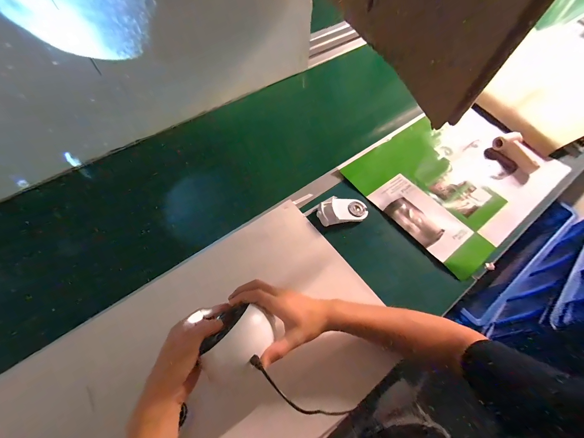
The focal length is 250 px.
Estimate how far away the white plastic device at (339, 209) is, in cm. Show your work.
Opposite edges: (316, 214), (366, 206)
Actual size ≈ 11.3 cm
Size in the image = √((366 - 316)² + (214 - 206)²) = 51 px
Distance from the camera = focal length × actual size / size in the image = 250 × 11.3 / 51 = 55.4 cm
